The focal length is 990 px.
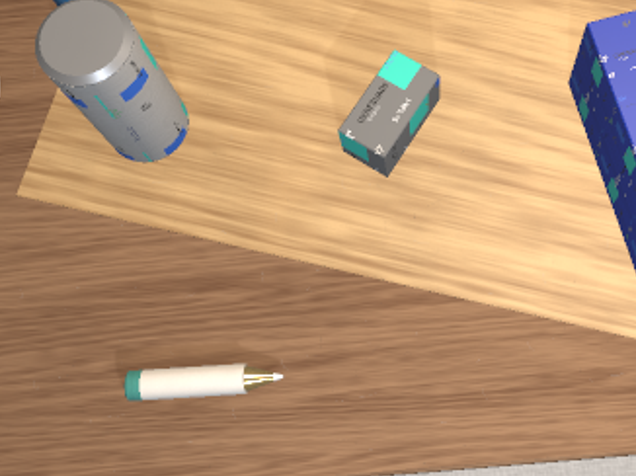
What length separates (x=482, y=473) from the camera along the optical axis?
1179 mm

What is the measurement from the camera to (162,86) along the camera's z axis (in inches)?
23.75

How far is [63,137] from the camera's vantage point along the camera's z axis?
678mm

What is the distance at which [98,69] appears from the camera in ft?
1.765

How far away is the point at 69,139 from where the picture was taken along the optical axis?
67.7 centimetres

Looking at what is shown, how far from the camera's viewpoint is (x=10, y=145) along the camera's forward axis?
68.2cm
